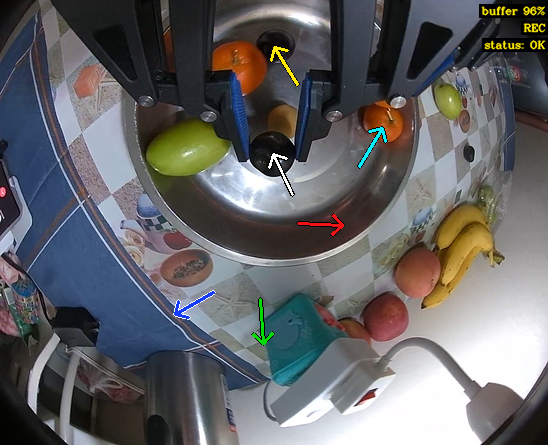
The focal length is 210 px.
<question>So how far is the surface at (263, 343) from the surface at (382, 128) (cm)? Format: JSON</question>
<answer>{"estimate_cm": 28.4}</answer>
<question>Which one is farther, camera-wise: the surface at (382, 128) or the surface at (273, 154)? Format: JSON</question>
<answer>{"estimate": "surface at (382, 128)"}</answer>
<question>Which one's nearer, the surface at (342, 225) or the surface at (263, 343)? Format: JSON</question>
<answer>{"estimate": "surface at (342, 225)"}</answer>
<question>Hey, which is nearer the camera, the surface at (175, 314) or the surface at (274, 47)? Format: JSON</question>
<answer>{"estimate": "surface at (274, 47)"}</answer>
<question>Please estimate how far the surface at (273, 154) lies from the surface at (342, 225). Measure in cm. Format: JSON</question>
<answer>{"estimate_cm": 9.8}</answer>
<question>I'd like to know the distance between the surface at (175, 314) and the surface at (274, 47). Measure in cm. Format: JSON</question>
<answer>{"estimate_cm": 25.8}</answer>
